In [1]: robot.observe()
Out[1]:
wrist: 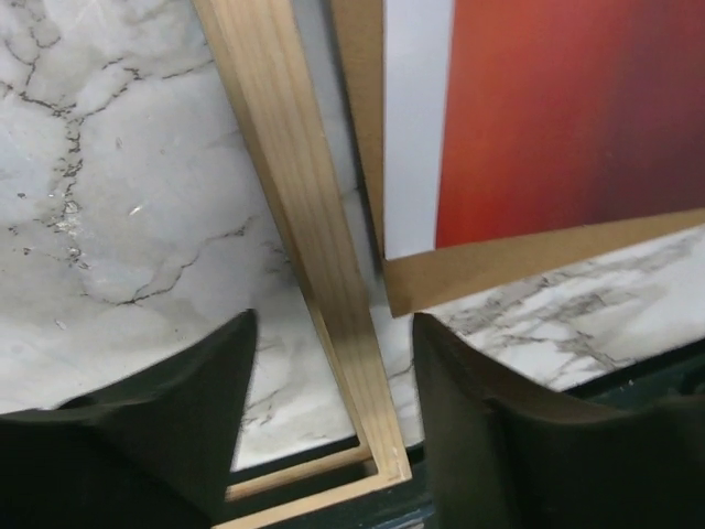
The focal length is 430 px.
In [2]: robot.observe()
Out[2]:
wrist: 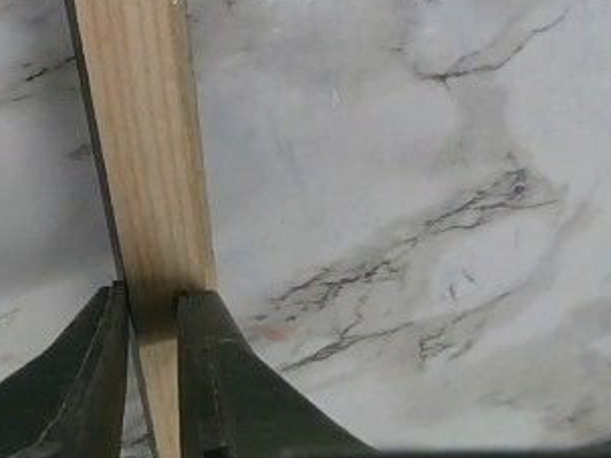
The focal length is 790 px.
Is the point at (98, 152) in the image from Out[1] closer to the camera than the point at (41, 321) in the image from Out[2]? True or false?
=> true
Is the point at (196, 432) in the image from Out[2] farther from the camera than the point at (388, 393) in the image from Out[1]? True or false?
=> false
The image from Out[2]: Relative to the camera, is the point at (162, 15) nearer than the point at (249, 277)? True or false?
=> true
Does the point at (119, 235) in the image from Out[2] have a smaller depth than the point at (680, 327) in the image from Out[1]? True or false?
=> true
